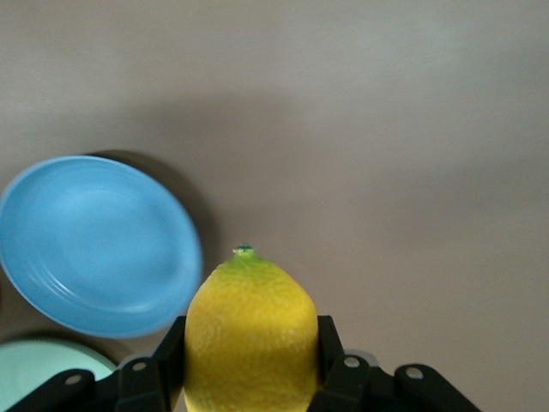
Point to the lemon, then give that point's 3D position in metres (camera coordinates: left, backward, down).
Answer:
(249, 331), at (0.010, -0.121, 0.045)

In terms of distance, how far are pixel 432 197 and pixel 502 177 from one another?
0.226 feet

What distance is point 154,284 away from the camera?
349 millimetres

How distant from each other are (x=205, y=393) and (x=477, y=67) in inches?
12.88

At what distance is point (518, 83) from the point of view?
295 millimetres

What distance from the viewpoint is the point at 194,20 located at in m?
0.278

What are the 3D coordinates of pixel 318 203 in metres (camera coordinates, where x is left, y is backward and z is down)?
(-0.042, -0.331, -0.004)

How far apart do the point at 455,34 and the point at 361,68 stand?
8.4cm

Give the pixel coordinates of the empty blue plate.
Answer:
[94, 245]

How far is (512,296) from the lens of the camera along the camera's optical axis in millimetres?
367

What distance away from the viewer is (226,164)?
1.044 feet

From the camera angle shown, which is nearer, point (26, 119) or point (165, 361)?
point (165, 361)

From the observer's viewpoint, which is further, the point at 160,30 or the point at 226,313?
the point at 160,30

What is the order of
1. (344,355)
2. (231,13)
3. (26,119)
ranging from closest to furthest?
(344,355), (231,13), (26,119)

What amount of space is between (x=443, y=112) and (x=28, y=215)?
1.329 feet

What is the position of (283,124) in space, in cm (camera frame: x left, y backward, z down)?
(-0.6, -30.7, -7.6)

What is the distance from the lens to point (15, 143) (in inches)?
12.25

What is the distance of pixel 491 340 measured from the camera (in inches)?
15.19

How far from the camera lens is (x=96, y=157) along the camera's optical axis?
295 millimetres
